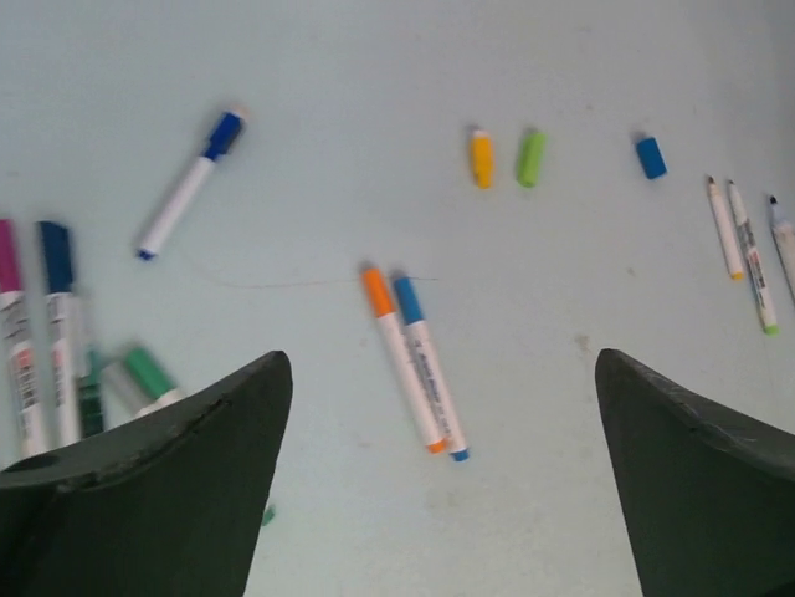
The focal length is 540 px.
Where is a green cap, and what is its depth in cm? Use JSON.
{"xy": [139, 361], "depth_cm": 29.4}
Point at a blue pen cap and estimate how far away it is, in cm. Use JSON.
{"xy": [55, 235], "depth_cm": 29.0}
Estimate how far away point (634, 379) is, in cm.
12.0
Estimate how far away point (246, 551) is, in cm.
11.7
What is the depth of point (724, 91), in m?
0.471
